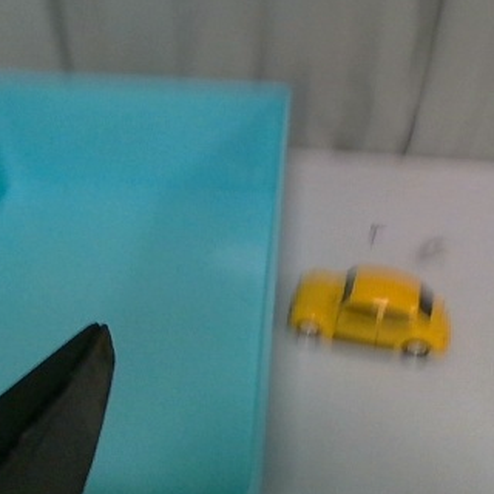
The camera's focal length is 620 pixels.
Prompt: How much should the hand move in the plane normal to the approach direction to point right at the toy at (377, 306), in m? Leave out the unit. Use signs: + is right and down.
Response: [+0.042, +0.180]

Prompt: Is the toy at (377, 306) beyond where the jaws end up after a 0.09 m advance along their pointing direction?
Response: yes

